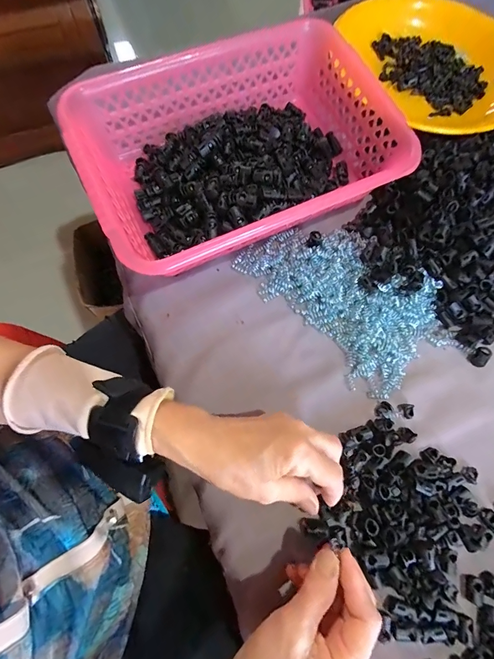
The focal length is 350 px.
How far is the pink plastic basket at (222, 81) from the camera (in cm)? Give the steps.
Edges: (86, 193), (375, 76)
Real span: about 32.3 cm
Span in pixels = sqrt((375 - 86)^2 + (193 - 76)^2) = 312 px
Depth = focal length * real span / span in pixels = 350 * 32.3 / 312 = 36.2 cm
